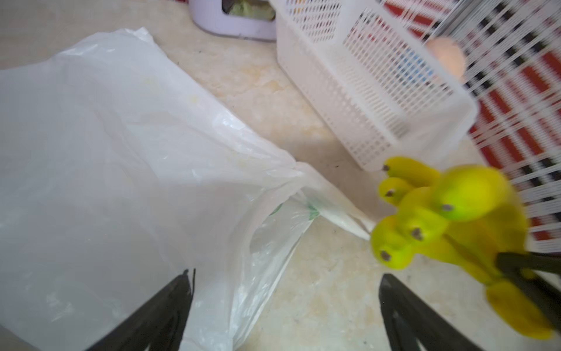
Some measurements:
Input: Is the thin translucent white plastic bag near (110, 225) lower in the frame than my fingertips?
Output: no
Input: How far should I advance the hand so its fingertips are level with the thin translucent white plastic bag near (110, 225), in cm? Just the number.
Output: 10.7
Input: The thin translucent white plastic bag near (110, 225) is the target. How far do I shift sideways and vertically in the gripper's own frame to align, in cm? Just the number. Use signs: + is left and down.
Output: [19.1, 5.8]
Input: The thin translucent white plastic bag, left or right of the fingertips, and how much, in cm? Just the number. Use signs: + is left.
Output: 19.1
